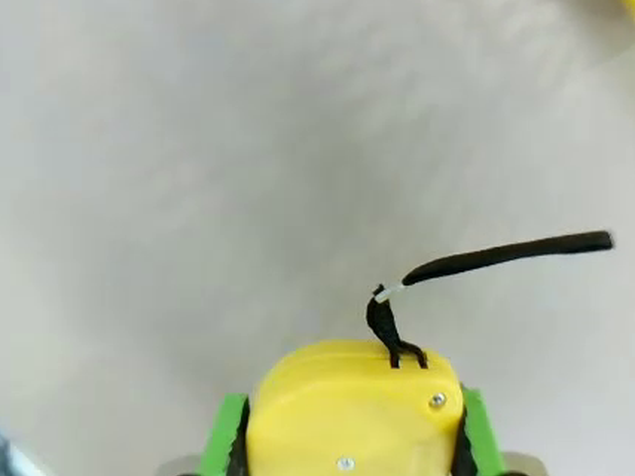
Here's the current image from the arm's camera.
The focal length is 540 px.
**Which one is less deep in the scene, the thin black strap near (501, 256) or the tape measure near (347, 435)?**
the tape measure

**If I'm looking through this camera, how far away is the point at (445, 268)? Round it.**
21 cm

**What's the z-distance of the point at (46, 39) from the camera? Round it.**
19 cm

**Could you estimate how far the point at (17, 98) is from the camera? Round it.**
19 cm

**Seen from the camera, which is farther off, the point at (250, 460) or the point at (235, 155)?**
the point at (235, 155)

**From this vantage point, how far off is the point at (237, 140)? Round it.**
20 cm

